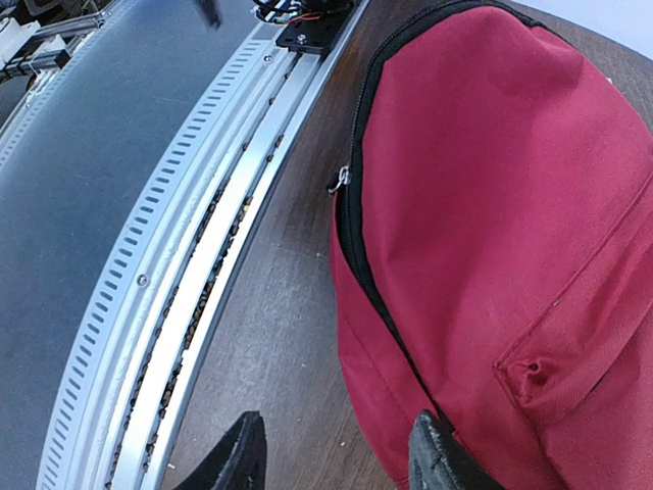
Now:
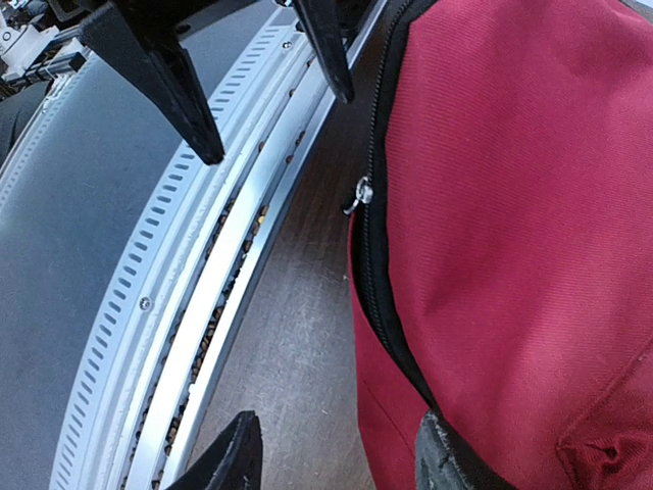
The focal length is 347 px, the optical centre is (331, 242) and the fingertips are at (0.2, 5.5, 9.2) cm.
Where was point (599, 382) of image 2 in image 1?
[522, 320]
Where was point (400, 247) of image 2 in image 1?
[371, 215]
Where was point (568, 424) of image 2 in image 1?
[501, 351]
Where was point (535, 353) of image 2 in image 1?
[471, 299]
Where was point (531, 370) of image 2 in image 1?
[469, 311]
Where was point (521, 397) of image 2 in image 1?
[463, 332]
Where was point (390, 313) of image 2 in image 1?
[363, 262]
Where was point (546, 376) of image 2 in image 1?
[481, 316]
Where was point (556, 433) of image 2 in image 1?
[492, 358]
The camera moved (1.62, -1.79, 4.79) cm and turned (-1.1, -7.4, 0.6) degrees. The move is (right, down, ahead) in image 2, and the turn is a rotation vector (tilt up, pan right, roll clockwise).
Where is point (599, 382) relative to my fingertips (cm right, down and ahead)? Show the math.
Same point in image 1: (522, 320)
Lens distortion: too large to triangulate
Depth by eye ≈ 10.2 cm
Right of the camera ≈ 10.7 cm
Down from the camera ≈ 5.6 cm
From the fingertips = (right, down, depth) - fingertips = (10.7, 5.6, 10.2) - (0.2, 5.5, 9.2) = (10.5, 0.1, 1.0) cm
Between the fingers? no
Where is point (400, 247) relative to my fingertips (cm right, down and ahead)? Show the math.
Same point in image 1: (371, 215)
Lens distortion: small
Without the rotation = (371, 215) rotated by (1.1, 7.4, -0.6) degrees = (417, 207)
Disparity in y = 207 - 247 = -40 px
Pixels from centre = 207 - 242 = -35 px
Depth = (focal length · move down - pixels from centre · move ahead) / disparity = (347 · (-1.79) - (-35) · 4.79) / (-40) = (-621.13 - (-167.65)) / (-40) = -453.48 / (-40) = 11.3 cm
Right of the camera = (x - centre x) · depth / focal length = (400 - 331) · 11.3 / 347 = 2.2 cm
Down from the camera = (y - centre y) · depth / focal length = (247 - 242) · 11.3 / 347 = 0.2 cm
From the fingertips = (right, down, depth) - fingertips = (2.2, 0.2, 11.3) - (0.2, 5.5, 9.2) = (2.0, -5.3, 2.1) cm
Between the fingers? no
